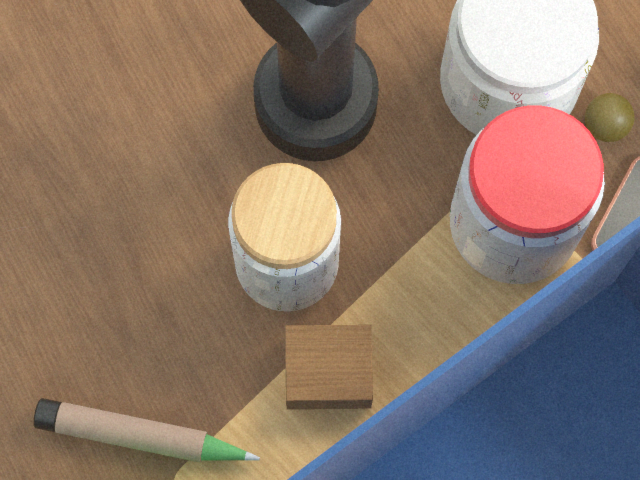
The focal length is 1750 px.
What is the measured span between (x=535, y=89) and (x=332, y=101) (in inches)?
4.70

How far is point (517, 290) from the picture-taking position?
1058 mm

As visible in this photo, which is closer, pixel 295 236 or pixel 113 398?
pixel 295 236

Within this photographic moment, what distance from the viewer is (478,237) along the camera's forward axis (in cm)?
99.6

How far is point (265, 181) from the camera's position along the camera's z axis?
959 millimetres

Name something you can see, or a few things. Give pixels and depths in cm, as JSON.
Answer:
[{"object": "jar", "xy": [526, 194], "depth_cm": 95.6}, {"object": "ball", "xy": [609, 117], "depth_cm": 105.8}]

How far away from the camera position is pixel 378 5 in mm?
1107

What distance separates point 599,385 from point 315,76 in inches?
10.01

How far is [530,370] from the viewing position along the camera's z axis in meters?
1.044

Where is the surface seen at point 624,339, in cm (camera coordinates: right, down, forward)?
(18.3, 6.0, 104.9)

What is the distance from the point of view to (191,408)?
1040 millimetres

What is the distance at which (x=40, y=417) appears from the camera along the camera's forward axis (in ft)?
3.343

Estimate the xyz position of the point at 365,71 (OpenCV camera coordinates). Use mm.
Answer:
(28, -102, 1059)

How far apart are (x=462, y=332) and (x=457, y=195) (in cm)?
9.3

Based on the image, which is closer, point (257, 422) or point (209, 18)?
point (257, 422)

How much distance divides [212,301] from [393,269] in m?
0.111

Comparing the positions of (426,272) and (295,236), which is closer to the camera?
(295,236)

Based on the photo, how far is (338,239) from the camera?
0.974m
